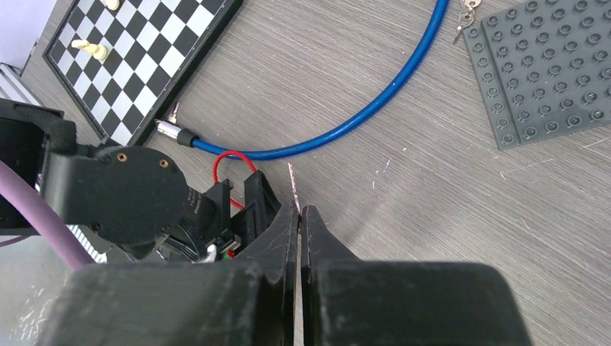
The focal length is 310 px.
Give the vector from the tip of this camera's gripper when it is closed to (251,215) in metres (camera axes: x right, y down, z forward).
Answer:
(-0.047, 0.020, 0.129)

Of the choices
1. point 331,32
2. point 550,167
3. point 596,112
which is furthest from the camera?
point 331,32

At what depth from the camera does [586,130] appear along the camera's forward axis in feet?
0.911

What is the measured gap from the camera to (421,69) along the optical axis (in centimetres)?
33.6

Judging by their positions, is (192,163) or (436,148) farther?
(192,163)

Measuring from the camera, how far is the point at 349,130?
0.360 meters

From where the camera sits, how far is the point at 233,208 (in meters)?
0.413

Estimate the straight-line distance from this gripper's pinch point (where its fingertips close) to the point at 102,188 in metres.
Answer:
0.106

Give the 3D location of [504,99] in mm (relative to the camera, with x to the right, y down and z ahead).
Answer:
(188, -71, 295)

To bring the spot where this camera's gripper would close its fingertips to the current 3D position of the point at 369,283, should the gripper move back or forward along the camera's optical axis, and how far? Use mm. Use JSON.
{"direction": "back", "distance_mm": 116}

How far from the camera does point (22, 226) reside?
0.652 feet

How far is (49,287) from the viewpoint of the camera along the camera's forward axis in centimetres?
54.2

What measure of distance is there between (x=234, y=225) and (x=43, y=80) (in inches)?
23.58

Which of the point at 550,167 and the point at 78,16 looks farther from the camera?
the point at 78,16

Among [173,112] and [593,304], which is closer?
[593,304]

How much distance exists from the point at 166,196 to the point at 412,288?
0.585 feet

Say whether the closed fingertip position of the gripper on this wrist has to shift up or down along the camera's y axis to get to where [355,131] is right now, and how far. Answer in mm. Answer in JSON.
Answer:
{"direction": "up", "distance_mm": 66}

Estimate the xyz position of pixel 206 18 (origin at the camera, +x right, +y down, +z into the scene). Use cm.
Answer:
(-14.1, -21.7, 43.2)

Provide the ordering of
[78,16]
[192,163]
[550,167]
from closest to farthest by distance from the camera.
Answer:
[550,167] < [192,163] < [78,16]

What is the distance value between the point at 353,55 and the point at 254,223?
23.0cm

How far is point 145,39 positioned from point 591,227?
1.954ft

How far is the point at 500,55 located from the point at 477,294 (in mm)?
331

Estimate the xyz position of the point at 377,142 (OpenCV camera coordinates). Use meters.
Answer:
(0.079, -0.035, 0.348)

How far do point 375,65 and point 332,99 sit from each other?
62mm

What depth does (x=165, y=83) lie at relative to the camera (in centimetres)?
45.2

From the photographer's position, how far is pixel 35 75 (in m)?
0.618

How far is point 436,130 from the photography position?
0.326 metres
